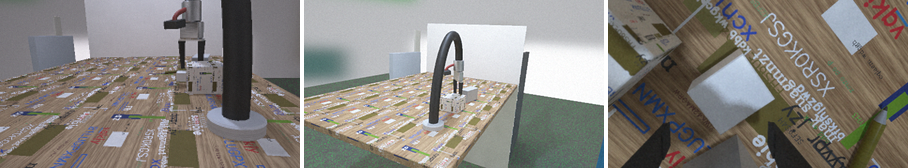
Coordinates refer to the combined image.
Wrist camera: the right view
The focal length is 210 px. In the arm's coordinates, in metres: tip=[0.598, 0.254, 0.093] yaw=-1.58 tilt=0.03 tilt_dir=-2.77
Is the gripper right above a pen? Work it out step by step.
Pen: at (862, 155)
Spot straight below the gripper: (719, 130)
Gap right in the image ≈ 0.125 m
Gap up in the image ≈ -0.038 m
Image right, in the arm's axes = (cos(yaw), sin(yaw)) = (cos(-1.58), sin(-1.58)) = (-0.009, -1.000)
Image up, in the arm's axes = (-sin(yaw), cos(yaw)) = (1.000, -0.009)
Move = gap right × image right + gap up × image up = 0.125 × (-0.009, -1.000) + (-0.038) × (1.000, -0.009) = (-0.039, -0.125) m
Goal = tip + move = (0.598, 0.254) + (-0.039, -0.125) = (0.559, 0.129) m
Length of the move = √((-0.039)² + (-0.125)²) = 0.131 m
Lined up (within 0.02 m)? 0.131 ≥ 0.02, so no
